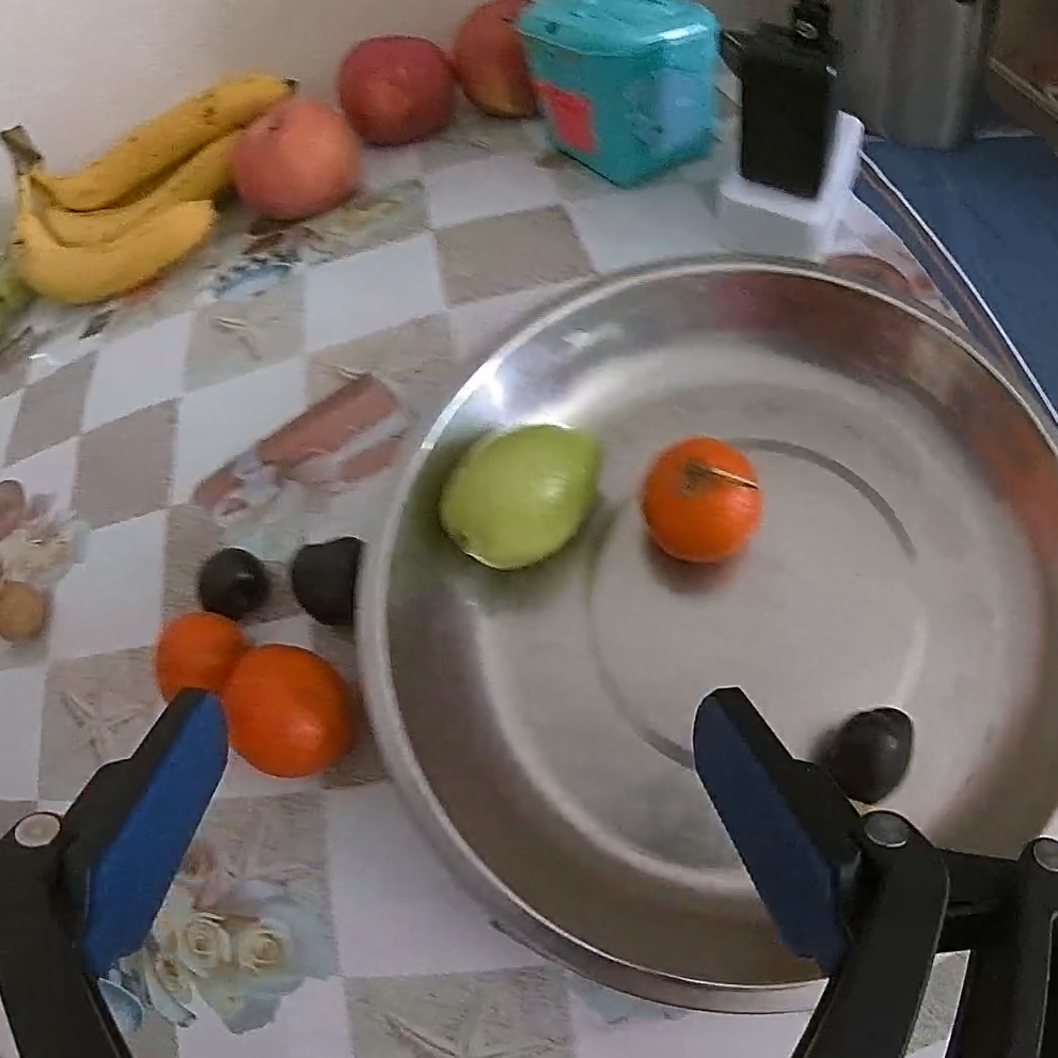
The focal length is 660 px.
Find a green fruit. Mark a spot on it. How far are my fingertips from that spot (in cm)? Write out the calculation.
Where the fingertips would meet: at (462, 698), depth: about 12.9 cm
Green fruit: at (521, 490), depth: about 18.9 cm
Ahead = object depth - fingertip depth = 18.9 - 12.9 = 6.0 cm
Right of the fingertips: about 1.8 cm
Down from the fingertips: about -4.4 cm
Straight-line distance = sqrt(ahead^2 + right^2 + down^2) = sqrt(6.0^2 + 1.8^2 + (-4.4)^2) = 7.7 cm
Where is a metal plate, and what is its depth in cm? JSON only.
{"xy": [925, 562], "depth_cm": 17.6}
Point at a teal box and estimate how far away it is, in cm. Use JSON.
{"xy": [621, 61], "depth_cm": 23.0}
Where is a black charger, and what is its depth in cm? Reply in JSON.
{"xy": [788, 66], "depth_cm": 17.6}
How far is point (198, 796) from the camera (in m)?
0.093
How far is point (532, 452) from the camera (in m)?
0.192
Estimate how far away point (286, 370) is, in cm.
28.2
